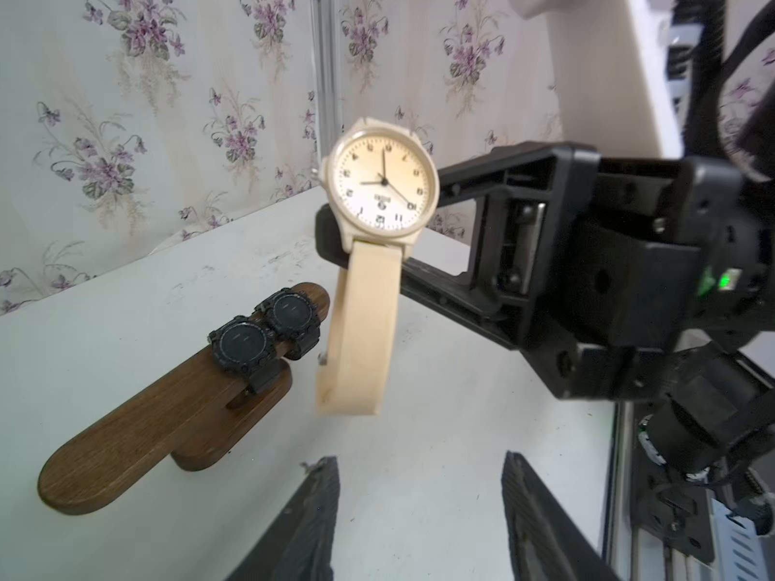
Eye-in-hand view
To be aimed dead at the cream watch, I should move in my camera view up.
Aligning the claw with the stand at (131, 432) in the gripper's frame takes 21.8 cm left and 11.3 cm down.
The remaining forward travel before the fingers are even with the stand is 10.9 cm.
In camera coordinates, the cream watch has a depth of 9.2 cm.
